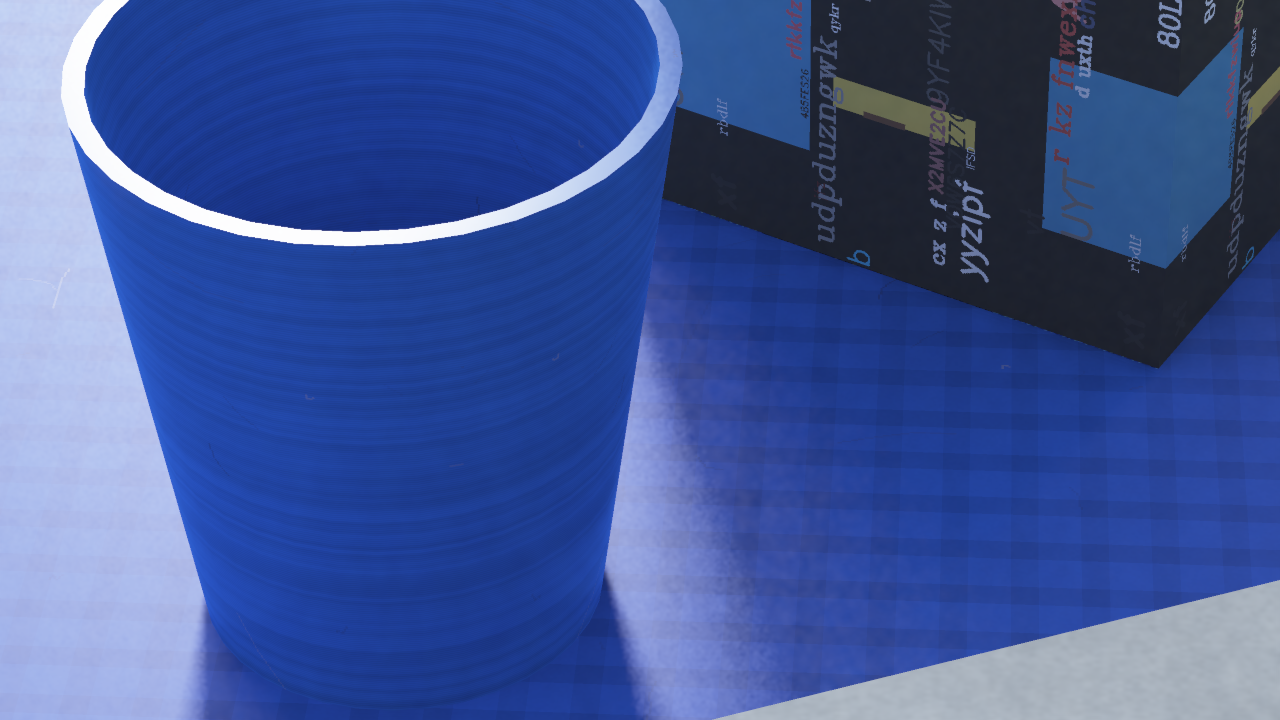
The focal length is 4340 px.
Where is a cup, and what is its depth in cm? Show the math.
Location: (386, 367)
Edges: (135, 355), (637, 355)
Size in pixels = 637 - 135 = 502 px
Physical size ≈ 6.8 cm
Depth = focal length * physical size / size in pixels = 4340 * 6.8 / 502 = 58.8 cm
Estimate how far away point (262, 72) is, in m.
0.613
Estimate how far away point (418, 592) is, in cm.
59.0
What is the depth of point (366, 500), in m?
0.576
